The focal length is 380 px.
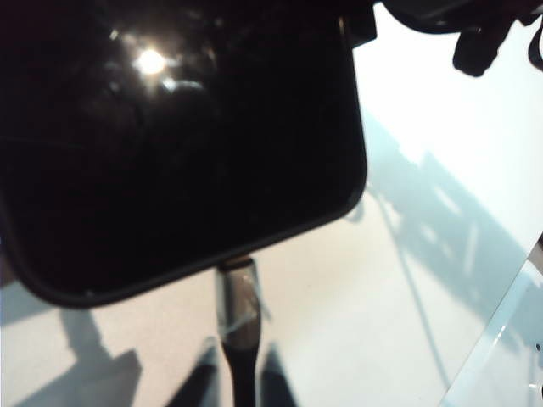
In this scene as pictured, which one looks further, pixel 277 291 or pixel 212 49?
pixel 277 291

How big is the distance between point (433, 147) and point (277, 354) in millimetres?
226

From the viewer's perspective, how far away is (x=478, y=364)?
26.6 centimetres

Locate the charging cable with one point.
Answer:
(238, 300)

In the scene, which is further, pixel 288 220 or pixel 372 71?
pixel 372 71

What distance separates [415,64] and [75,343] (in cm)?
34.3

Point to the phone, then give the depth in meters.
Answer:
(170, 144), 0.070 meters

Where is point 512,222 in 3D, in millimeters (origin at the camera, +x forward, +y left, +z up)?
(354, -213, -16)

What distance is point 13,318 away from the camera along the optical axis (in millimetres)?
140

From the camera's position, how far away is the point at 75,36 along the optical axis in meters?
0.06

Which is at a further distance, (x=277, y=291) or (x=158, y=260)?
(x=277, y=291)

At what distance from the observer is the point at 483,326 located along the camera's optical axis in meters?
0.28

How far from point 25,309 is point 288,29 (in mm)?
137

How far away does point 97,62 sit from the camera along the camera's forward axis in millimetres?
64

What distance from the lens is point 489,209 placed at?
341 millimetres

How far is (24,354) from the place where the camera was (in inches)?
5.47

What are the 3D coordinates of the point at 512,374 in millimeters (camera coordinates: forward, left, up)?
(281, -170, -124)

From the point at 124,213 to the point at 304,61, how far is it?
5.0cm

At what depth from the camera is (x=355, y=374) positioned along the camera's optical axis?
0.693 ft
